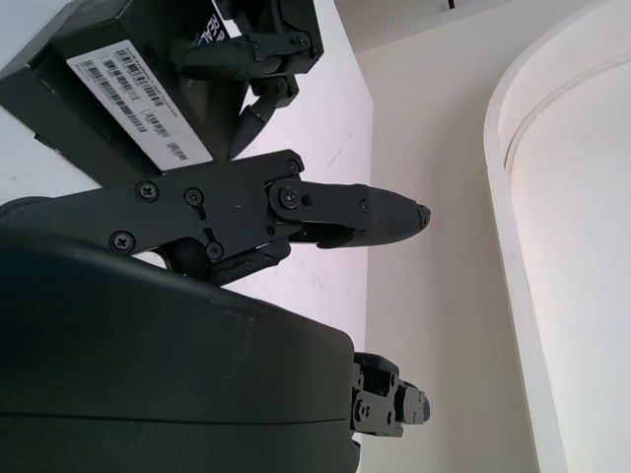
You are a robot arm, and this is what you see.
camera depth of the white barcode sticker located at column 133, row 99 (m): 0.212
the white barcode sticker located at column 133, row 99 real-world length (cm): 8.3
